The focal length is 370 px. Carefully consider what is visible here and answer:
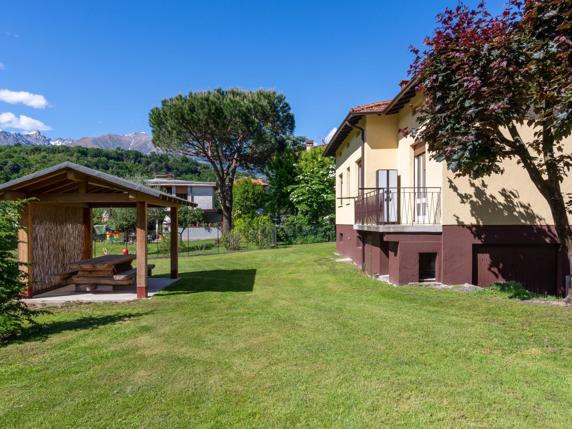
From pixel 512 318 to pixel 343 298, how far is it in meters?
3.31

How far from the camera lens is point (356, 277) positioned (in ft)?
37.5

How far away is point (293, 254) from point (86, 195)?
11764 millimetres

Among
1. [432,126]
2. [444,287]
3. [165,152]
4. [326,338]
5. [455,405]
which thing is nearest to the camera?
[455,405]

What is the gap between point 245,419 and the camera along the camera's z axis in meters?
3.27

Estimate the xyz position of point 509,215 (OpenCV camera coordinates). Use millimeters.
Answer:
(5562, 24, 9320)

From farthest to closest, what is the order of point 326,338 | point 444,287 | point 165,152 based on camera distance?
point 165,152 > point 444,287 > point 326,338

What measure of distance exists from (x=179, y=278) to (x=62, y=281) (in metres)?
3.23

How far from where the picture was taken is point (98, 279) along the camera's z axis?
30.9ft

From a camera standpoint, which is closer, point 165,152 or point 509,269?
point 509,269

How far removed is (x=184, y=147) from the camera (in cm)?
2591

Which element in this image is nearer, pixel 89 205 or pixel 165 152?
pixel 89 205

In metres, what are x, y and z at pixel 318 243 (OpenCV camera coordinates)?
(2.25, 2.04, 25.83)

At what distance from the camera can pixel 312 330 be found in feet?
19.3

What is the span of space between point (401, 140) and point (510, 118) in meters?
5.47

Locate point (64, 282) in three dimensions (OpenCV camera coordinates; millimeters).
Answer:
(-5841, 1797, 9875)

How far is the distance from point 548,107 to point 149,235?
31.8 meters

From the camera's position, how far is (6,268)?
5.44 metres

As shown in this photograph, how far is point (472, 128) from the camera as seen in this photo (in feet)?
22.5

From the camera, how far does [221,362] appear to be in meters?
4.59

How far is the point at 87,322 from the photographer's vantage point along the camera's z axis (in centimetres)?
662

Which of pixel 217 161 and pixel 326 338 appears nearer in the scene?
pixel 326 338

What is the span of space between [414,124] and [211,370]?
8.78 m
